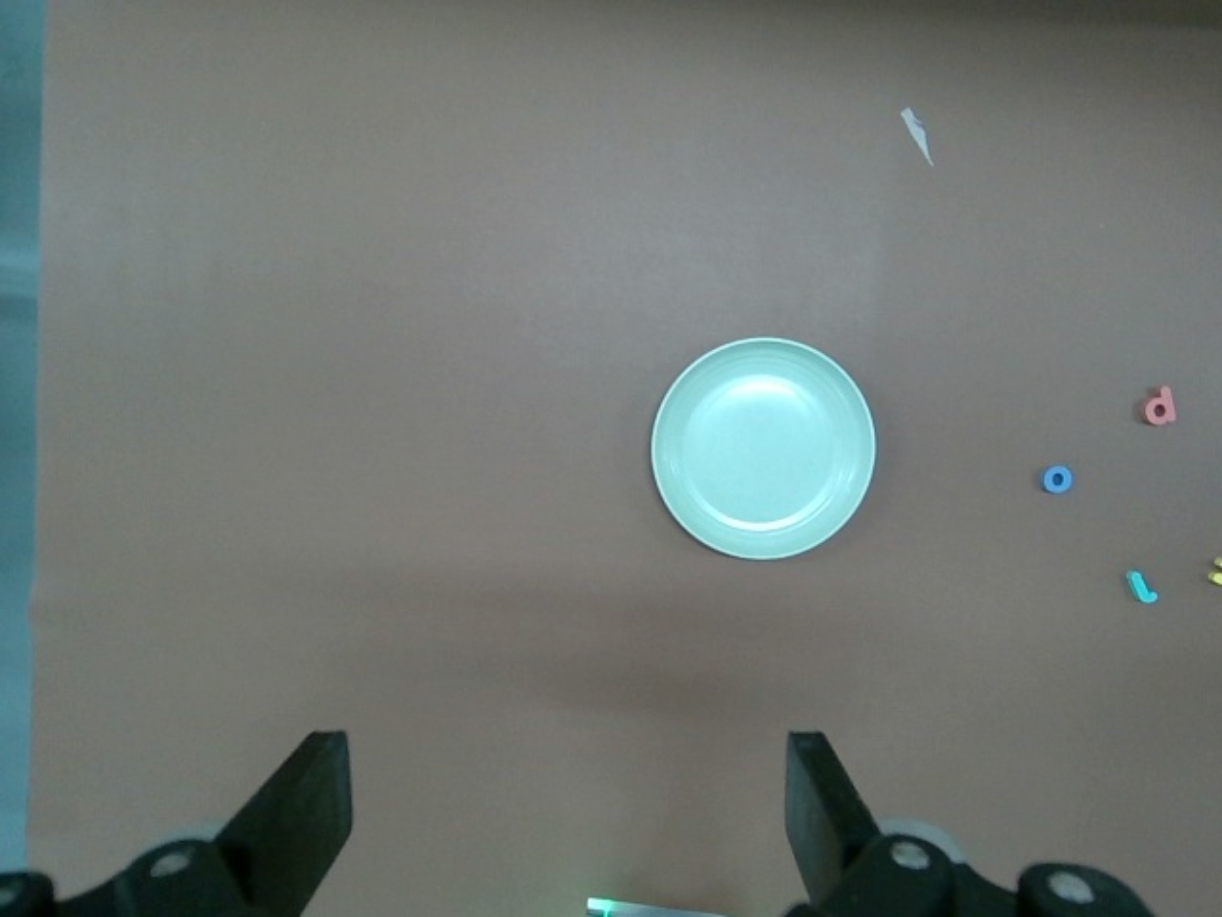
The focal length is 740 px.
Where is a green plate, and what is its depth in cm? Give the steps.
Location: (764, 446)
Endpoints: (650, 449), (875, 449)
Apparent span = 875 - 650 = 225 px
True span ≈ 19.9 cm
Distance from the camera = focal length · true span / apparent span = 740 · 19.9 / 225 = 65.4 cm
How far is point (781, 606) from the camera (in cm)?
69.4
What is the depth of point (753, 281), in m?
0.668
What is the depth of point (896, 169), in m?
0.654
